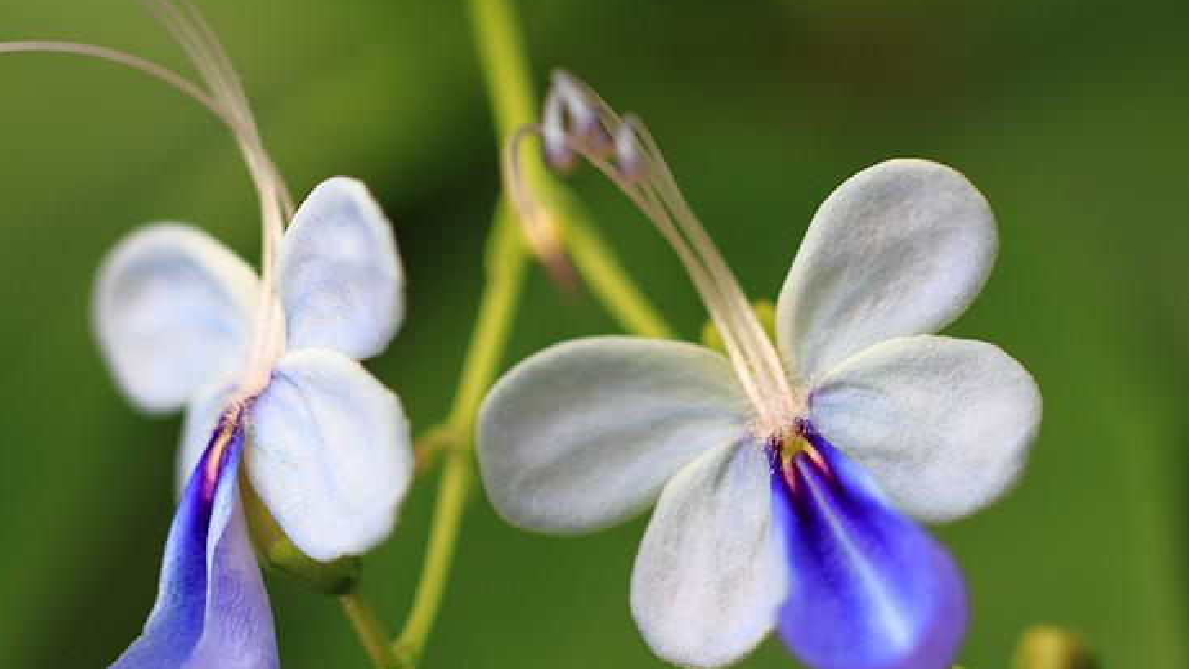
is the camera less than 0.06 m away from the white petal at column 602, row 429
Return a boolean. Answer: False
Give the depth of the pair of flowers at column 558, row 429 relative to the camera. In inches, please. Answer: 5.6 in.
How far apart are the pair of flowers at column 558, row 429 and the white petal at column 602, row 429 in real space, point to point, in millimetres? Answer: 2 mm.
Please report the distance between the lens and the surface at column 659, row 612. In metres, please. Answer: 0.143 m.
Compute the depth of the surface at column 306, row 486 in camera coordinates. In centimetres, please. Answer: 14.3 cm.
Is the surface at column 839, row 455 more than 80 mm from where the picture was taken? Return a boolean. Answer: True
